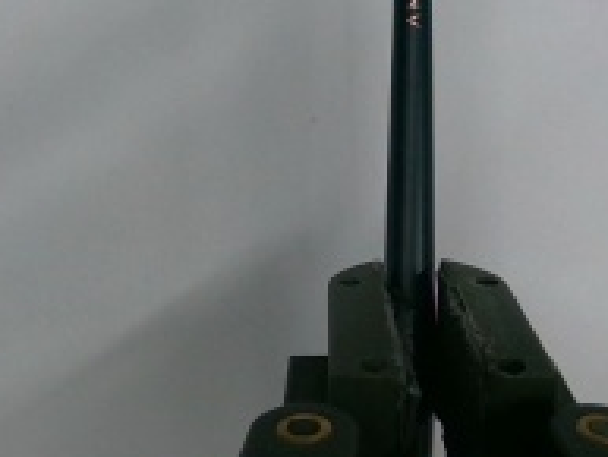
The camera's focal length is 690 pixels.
[request] Distance of the dark handle at 411,89 from the lens? No need to be exact.
[reply] 99 millimeters
[request] Distance of pixel 571,143 from the lens? No need to be exact.
[reply] 142 millimeters
[request] Distance of pixel 263,203 from the lens? No need to be exact.
[reply] 138 millimeters
[request] Distance of pixel 92,140 from the lens? No need to be exact.
[reply] 140 millimeters
[request] Distance of pixel 70,341 from the lens? No need to be exact.
[reply] 133 millimeters
[request] Distance of pixel 540,174 from the lens? No need to be exact.
[reply] 140 millimeters
[request] Can you tell how far pixel 316,338 is from the camera? No need to be exact.
[reply] 133 millimeters
[request] 200 millimeters — is pixel 370,275 closer than that to the camera?
[reply] Yes
